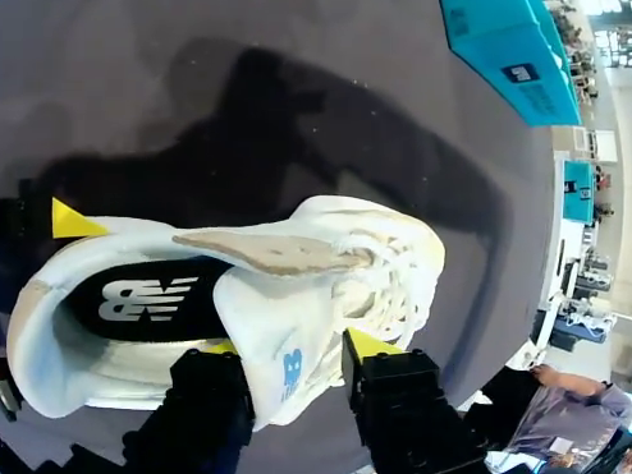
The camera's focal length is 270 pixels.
Q: Can you tell me whether the point at x=458, y=54 or the point at x=178, y=155 is closer to the camera?
A: the point at x=178, y=155
Q: The point at x=172, y=165 is how far from the camera? Use centimeters.
A: 15.3 centimetres
Q: Estimate depth: the point at x=353, y=206. Use centimeters.
A: 20.4 centimetres
Q: checking depth order, the point at x=252, y=44 or the point at x=115, y=323 nearer the camera?
A: the point at x=115, y=323
